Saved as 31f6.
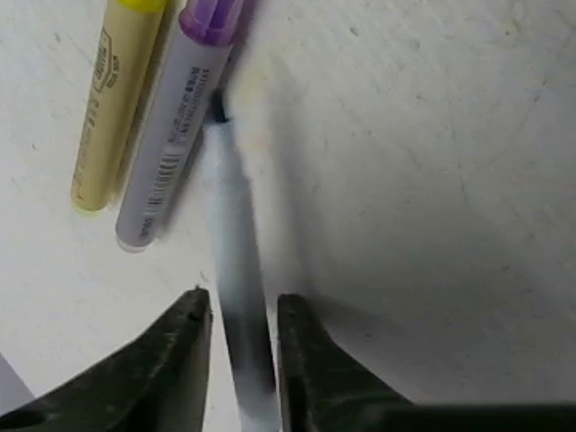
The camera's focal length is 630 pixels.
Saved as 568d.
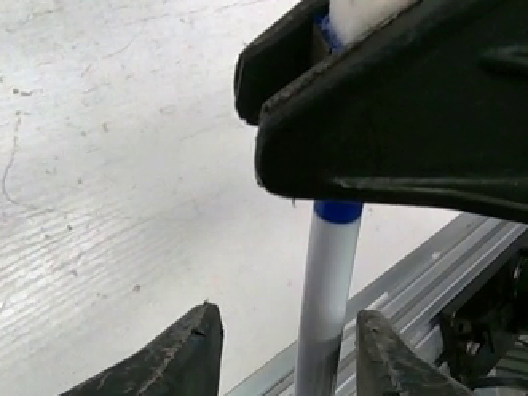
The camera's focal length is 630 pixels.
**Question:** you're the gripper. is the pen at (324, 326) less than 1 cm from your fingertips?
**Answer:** no

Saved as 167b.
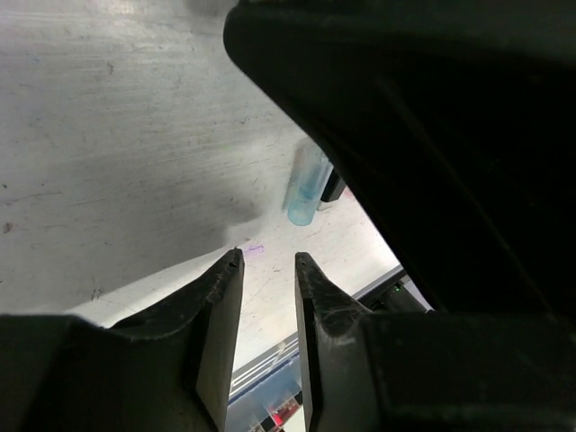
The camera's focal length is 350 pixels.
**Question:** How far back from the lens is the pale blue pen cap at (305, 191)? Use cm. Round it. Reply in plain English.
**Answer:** That's 15 cm.

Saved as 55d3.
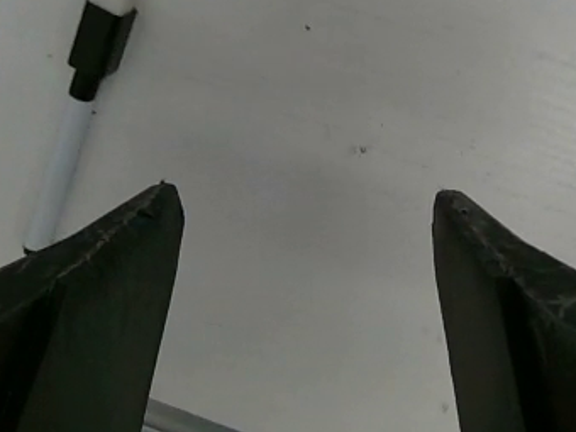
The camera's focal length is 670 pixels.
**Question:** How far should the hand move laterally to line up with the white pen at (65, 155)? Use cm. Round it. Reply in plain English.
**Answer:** Around 9 cm left.

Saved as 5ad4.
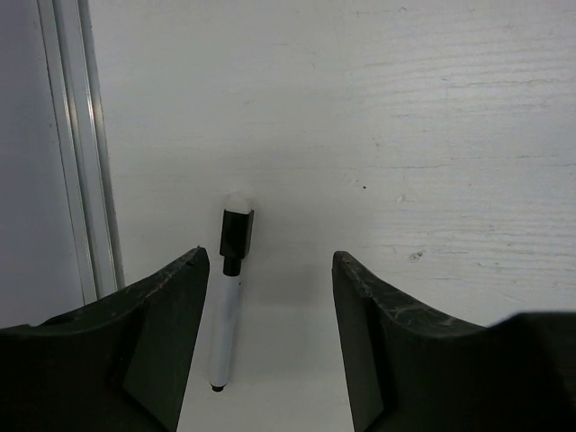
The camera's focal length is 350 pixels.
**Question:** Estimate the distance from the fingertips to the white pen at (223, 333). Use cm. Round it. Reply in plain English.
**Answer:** About 6 cm straight-line.

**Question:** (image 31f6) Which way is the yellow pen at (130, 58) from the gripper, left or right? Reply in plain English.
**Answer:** Confirmed: left.

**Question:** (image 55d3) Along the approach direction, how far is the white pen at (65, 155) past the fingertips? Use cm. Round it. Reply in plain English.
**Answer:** Close to 6 cm.

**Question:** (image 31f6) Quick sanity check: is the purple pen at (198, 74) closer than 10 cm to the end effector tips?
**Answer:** yes

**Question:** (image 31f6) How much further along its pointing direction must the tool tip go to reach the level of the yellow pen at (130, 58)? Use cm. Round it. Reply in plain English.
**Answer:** 3 cm more.

